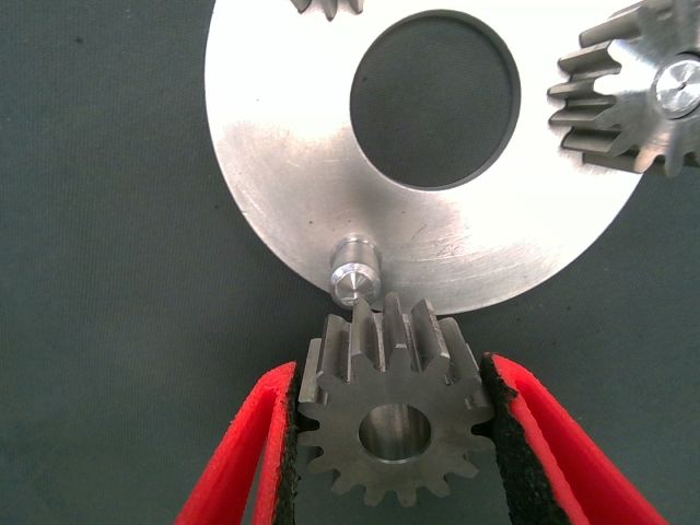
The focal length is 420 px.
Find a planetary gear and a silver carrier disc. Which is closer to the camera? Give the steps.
Planetary gear: at (392, 391), depth ≈ 8.2 cm
Silver carrier disc: at (470, 243), depth ≈ 14.0 cm
Comparison: 8.2 < 14.0
Closer to the camera: planetary gear
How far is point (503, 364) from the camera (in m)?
0.086
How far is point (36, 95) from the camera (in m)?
0.132
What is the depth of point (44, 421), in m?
0.174
